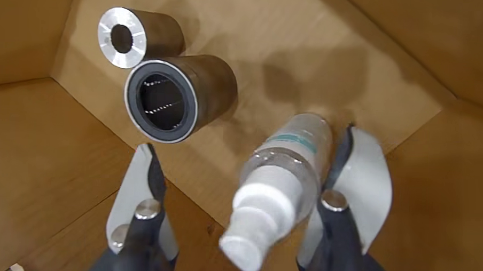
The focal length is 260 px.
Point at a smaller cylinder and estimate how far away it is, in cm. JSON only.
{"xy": [139, 34], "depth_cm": 16.1}
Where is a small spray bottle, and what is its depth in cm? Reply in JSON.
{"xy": [285, 181], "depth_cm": 9.2}
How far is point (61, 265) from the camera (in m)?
0.15
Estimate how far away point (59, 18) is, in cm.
22.1
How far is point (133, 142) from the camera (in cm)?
25.6
